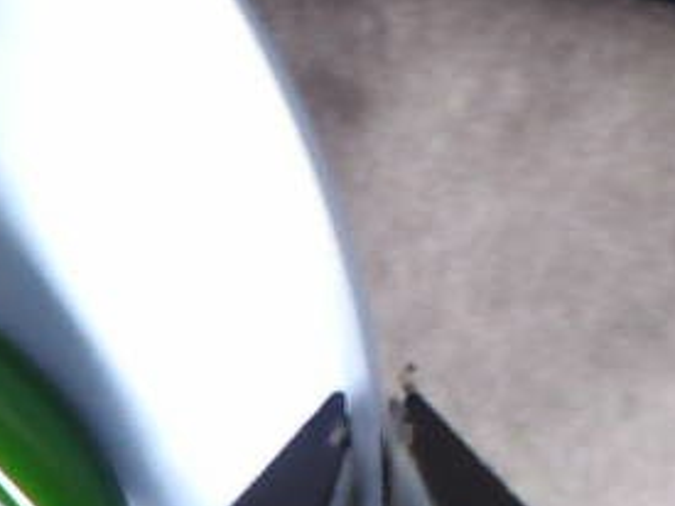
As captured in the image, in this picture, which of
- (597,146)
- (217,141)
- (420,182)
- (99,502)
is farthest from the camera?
(420,182)

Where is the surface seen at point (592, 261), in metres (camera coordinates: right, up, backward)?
(0.051, -0.002, -0.218)

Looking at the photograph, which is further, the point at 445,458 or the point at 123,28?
the point at 123,28

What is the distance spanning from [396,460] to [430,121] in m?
0.131

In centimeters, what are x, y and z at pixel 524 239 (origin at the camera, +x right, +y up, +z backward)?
(3.8, 0.3, -22.6)

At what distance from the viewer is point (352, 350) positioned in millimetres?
118

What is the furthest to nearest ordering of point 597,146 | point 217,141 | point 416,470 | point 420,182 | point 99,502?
point 420,182
point 597,146
point 99,502
point 217,141
point 416,470

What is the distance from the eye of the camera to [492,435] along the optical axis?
0.235 m

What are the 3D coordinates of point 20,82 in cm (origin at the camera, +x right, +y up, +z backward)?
(-4.6, 2.5, -16.1)

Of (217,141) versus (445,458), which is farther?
(217,141)

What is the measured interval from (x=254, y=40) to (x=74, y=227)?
0.064 m

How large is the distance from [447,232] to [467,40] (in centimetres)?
4.1

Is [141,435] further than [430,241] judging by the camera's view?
No

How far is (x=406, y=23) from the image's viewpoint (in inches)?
9.20

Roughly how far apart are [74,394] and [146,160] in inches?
1.77

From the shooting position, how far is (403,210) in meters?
0.240

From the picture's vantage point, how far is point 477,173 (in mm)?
229

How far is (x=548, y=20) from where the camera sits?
21.6cm

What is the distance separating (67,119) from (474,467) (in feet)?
0.271

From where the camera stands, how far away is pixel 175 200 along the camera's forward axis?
0.154 metres

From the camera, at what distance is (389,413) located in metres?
0.123

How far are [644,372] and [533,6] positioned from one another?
0.075 m

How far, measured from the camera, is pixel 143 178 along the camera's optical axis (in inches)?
6.12
